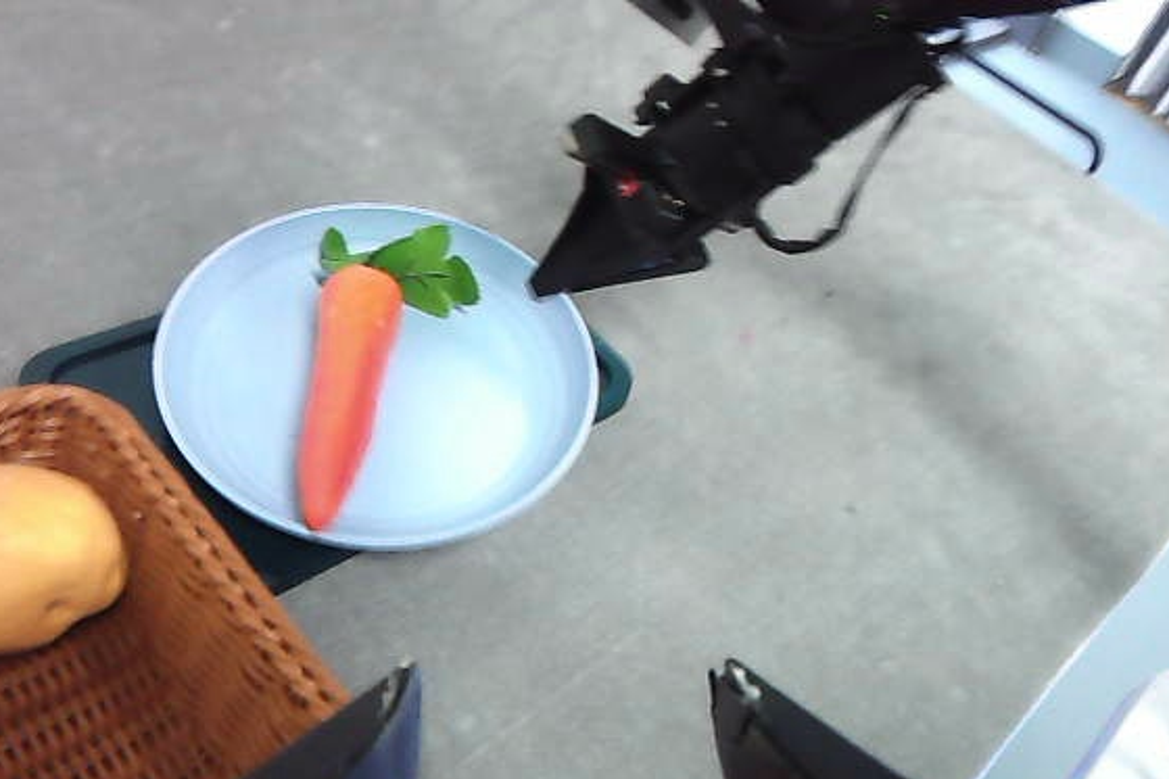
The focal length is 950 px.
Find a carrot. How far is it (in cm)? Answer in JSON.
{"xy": [362, 297], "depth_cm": 48.3}
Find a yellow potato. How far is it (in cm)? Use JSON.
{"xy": [5, 548], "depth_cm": 31.3}
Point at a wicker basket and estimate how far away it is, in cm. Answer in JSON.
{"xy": [38, 761], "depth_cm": 32.5}
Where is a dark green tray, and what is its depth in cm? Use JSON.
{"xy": [107, 364], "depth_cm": 45.3}
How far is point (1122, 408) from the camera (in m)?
0.638
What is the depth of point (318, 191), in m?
0.571
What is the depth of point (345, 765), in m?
0.099
